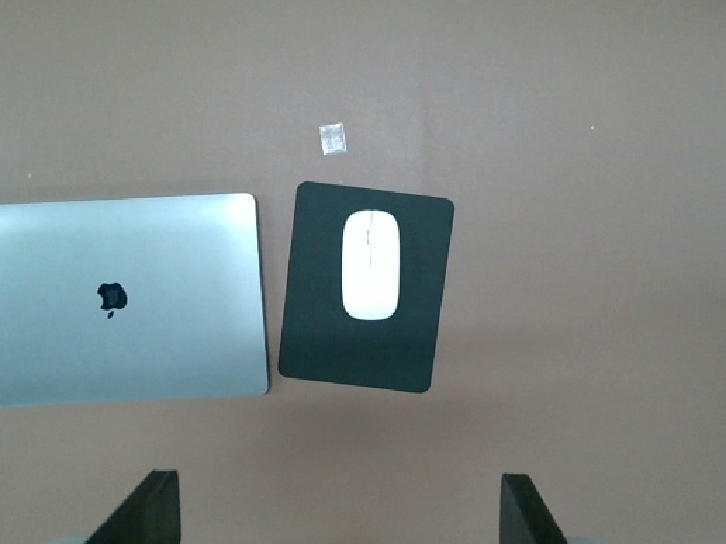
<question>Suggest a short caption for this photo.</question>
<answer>Computer gear on a plain tabletop</answer>
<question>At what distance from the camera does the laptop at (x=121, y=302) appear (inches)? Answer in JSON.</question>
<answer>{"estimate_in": 22.3}</answer>
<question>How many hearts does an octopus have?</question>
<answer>An octopus has three hearts.</answer>
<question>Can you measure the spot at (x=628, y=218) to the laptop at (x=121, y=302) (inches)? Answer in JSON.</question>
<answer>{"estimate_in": 20.9}</answer>
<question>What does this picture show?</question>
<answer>A closed silver laptop lies on a plain brownish surface beside a white computer mouse on a dark mouse pad, with a small pale square scrap nearby and two dark gripper fingers at the bottom edge.</answer>
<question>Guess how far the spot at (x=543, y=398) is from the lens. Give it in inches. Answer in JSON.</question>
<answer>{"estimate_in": 22.7}</answer>
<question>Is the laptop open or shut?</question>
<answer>The laptop is shut.</answer>
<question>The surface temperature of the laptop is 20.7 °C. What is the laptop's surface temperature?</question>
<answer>The laptop's surface temperature is 20.7 °C.</answer>
